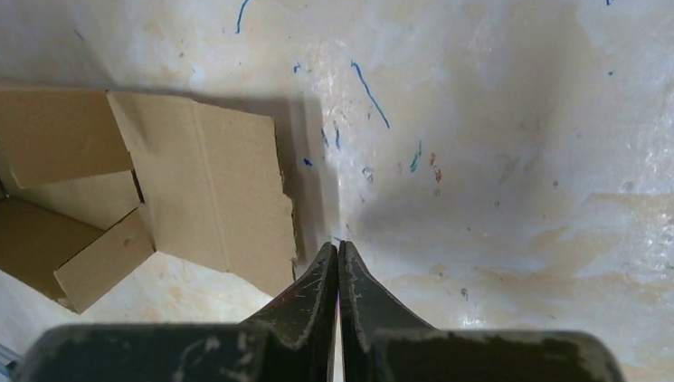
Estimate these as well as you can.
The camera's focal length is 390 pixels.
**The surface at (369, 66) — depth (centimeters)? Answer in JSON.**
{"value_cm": 12.6}

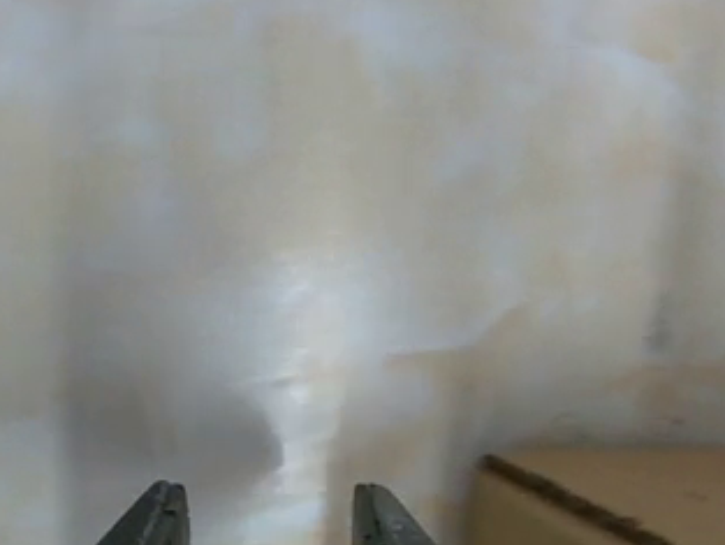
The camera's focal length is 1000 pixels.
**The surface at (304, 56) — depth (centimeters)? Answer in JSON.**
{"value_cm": 15.7}

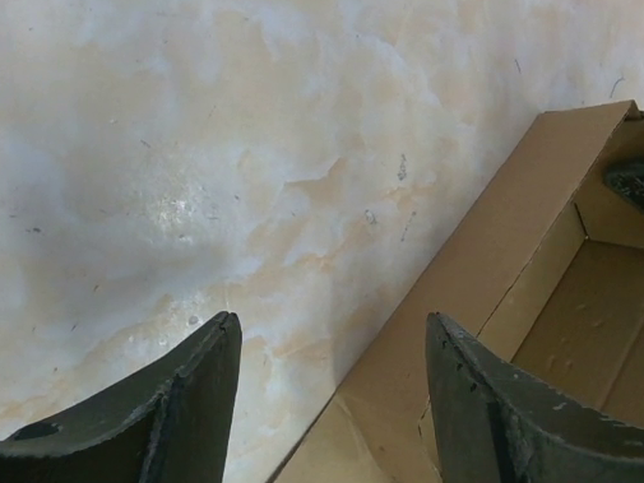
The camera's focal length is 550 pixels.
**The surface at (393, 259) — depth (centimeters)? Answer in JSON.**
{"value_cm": 22.7}

